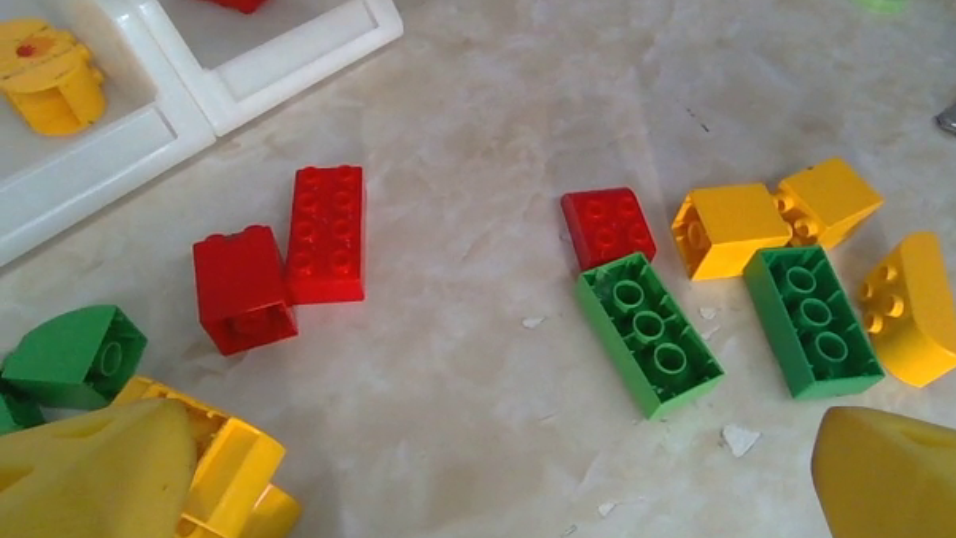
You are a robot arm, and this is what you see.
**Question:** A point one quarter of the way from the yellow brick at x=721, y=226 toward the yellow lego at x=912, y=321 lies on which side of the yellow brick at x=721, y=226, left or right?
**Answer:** Right.

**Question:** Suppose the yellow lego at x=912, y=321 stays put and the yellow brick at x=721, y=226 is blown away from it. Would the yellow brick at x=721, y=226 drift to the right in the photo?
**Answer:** No.

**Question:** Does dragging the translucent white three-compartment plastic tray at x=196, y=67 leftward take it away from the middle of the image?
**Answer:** Yes.

